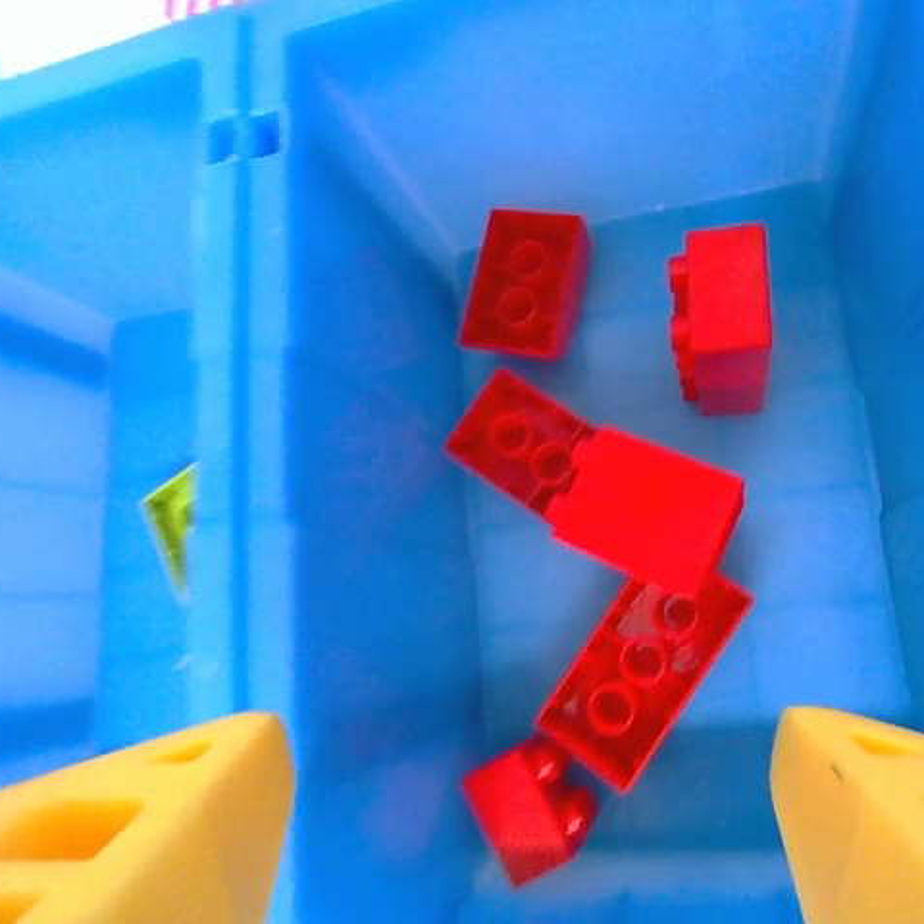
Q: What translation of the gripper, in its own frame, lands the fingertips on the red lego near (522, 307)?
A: left: 0 mm, up: 11 mm, forward: 170 mm
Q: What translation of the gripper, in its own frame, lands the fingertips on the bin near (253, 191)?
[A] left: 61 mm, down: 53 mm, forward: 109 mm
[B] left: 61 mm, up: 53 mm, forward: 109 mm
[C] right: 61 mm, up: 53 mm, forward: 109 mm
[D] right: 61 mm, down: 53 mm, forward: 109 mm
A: B
